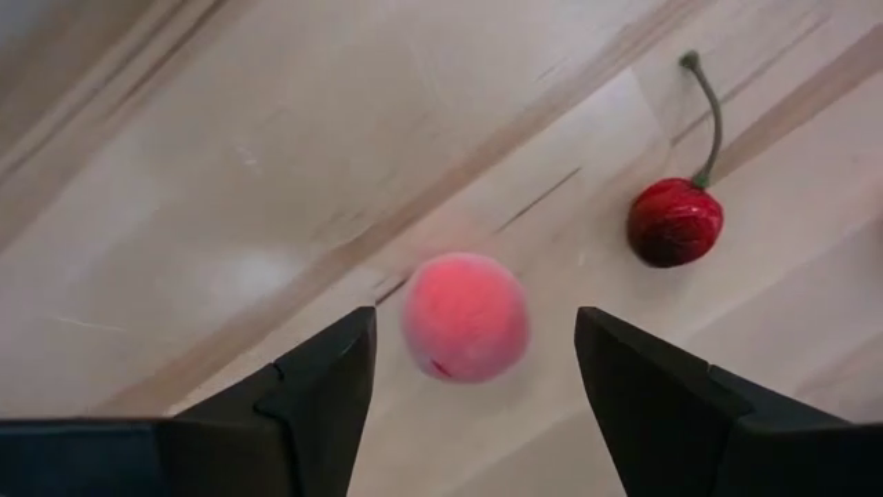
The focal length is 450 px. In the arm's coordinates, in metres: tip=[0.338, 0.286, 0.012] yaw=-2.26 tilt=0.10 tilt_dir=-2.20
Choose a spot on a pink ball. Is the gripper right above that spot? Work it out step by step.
Pink ball: at (465, 316)
Going straight down, the gripper lands at: (485, 330)
Error right in the picture ≈ -0.006 m
Error up in the picture ≈ 0.007 m
Picture right, in the arm's axes = (cos(yaw), sin(yaw)) = (cos(-2.26), sin(-2.26)) = (-0.636, -0.772)
Picture up, in the arm's axes = (-sin(yaw), cos(yaw)) = (0.772, -0.636)
Move = error right * picture right + error up * picture up = -0.006 * (-0.636, -0.772) + 0.007 * (0.772, -0.636) = (0.009, 0.000) m
Target = tip + move = (0.338, 0.286) + (0.009, 0.000) = (0.347, 0.286) m
Distance to move = sqrt(0.009^2 + 0.000^2) = 0.009 m
Lined up (within 0.02 m)? 0.009 < 0.02, so yes
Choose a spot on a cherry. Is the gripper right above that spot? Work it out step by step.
Cherry: at (675, 222)
Going straight down, the gripper lands at: (485, 330)
Error right in the picture ≈ 0.050 m
Error up in the picture ≈ 0.024 m
Picture right, in the arm's axes = (cos(yaw), sin(yaw)) = (cos(-2.26), sin(-2.26)) = (-0.636, -0.772)
Picture up, in the arm's axes = (-sin(yaw), cos(yaw)) = (0.772, -0.636)
Move = error right * picture right + error up * picture up = 0.050 * (-0.636, -0.772) + 0.024 * (0.772, -0.636) = (-0.013, -0.054) m
Target = tip + move = (0.338, 0.286) + (-0.013, -0.054) = (0.325, 0.232) m
Distance to move = sqrt((-0.013)^2 + (-0.054)^2) = 0.056 m
Lined up (within 0.02 m)? 0.056 >= 0.02, so no
